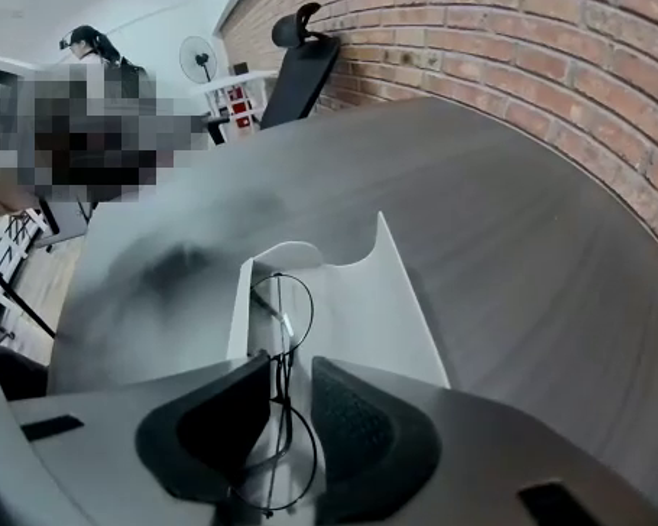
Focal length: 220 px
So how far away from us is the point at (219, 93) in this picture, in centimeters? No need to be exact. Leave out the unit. 141
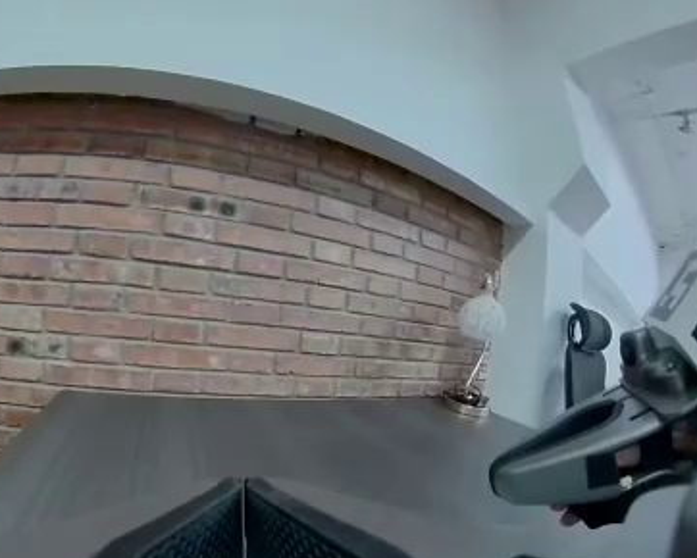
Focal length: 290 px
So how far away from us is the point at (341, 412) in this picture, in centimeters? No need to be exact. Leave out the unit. 66
